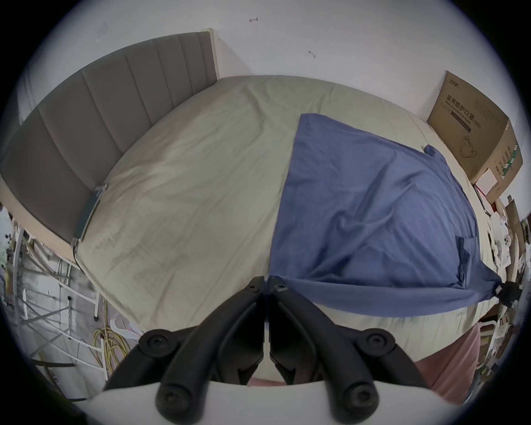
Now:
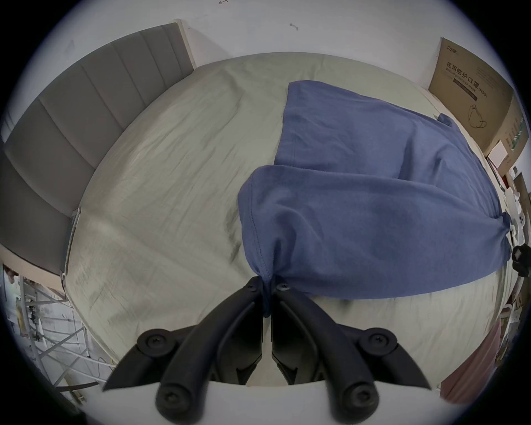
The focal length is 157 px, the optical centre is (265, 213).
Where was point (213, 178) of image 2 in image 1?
[244, 177]
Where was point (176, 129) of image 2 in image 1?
[211, 136]
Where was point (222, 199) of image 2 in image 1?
[250, 191]
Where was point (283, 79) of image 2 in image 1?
[296, 108]
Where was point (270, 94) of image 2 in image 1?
[286, 121]
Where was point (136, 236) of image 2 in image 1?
[179, 208]
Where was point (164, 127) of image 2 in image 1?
[199, 131]
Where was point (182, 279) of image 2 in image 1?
[220, 237]
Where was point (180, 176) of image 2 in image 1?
[218, 172]
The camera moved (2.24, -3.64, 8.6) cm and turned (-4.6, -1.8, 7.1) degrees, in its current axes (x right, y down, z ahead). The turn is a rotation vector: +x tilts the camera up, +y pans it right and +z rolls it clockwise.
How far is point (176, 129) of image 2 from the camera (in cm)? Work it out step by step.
Same point in image 1: (211, 136)
Lens distortion: too large to triangulate
Depth ≈ 23.2 cm
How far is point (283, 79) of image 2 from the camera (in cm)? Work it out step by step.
Same point in image 1: (296, 108)
Lens distortion: too large to triangulate
Depth ≈ 28.5 cm
